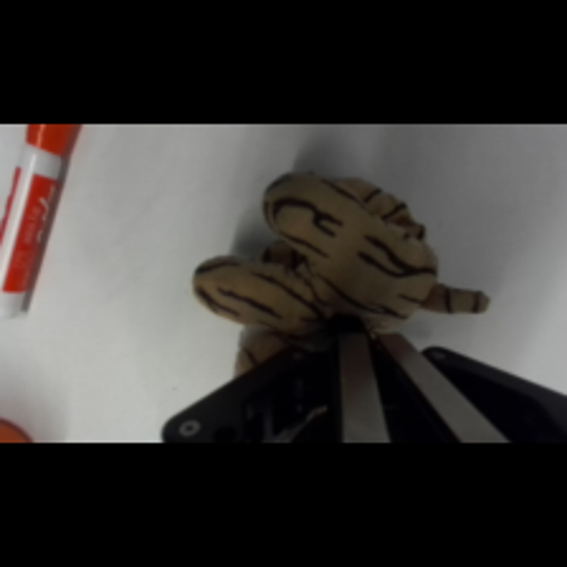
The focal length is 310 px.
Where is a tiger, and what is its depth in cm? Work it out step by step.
Pixel: (342, 246)
Edge pixels: (310, 174), (346, 316)
Apparent size = sqrt((346 - 310)**2 + (316 - 174)**2) = 146 px
Real size ~ 5.9 cm
Distance from the camera = focal length * real size / apparent size = 310 * 5.9 / 146 = 12.5 cm
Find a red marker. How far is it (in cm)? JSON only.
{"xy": [36, 178], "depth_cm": 15.2}
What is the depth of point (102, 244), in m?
0.17
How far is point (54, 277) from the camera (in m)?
0.17
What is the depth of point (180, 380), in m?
0.18
